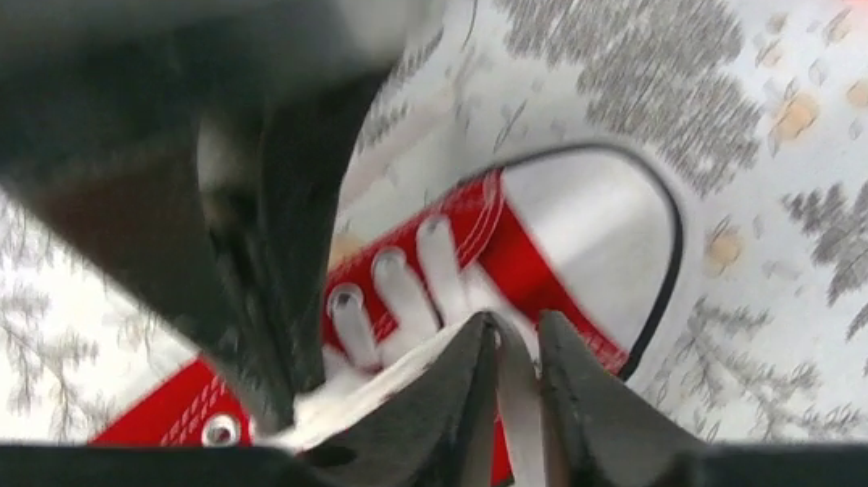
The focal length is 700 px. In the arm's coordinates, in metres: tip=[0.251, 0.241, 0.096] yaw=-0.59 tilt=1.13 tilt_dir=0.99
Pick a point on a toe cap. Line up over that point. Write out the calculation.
Toe cap: at (580, 226)
Where the gripper would land: (528, 364)
Gap right in the picture ≈ 0.017 m
Gap up in the picture ≈ 0.036 m
Picture right, in the arm's axes = (cos(yaw), sin(yaw)) = (cos(-0.59), sin(-0.59)) = (0.831, -0.556)
Picture up, in the arm's axes = (-sin(yaw), cos(yaw)) = (0.556, 0.831)
Move = gap right × picture right + gap up × picture up = 0.017 × (0.831, -0.556) + 0.036 × (0.556, 0.831) = (0.034, 0.020) m
Goal = tip + move = (0.251, 0.241) + (0.034, 0.020) = (0.285, 0.261) m
Length of the move = √(0.034² + 0.020²) = 0.039 m
Already lined up (within 0.02 m)? 0.039 ≥ 0.02, so no
